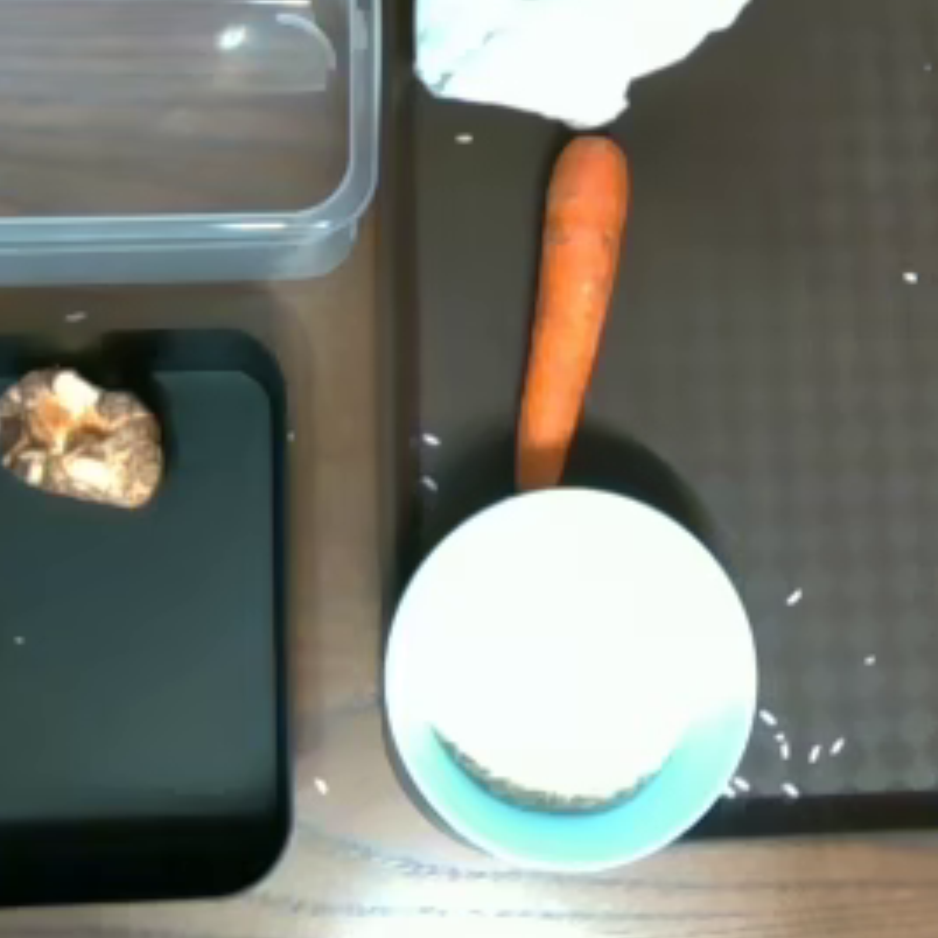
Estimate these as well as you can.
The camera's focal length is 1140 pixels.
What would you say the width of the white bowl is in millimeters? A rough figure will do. 120
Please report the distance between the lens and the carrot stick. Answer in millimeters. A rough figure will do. 411
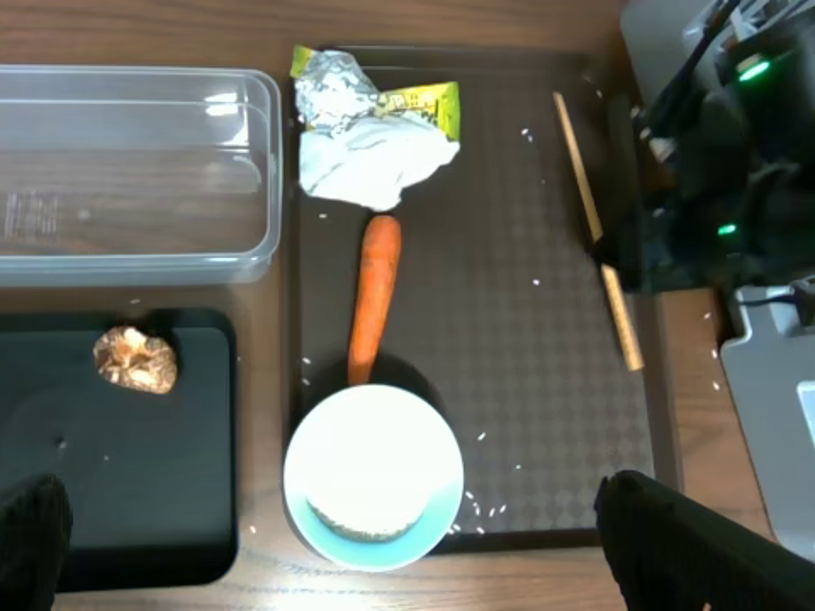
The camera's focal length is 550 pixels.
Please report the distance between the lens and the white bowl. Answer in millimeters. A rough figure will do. 383
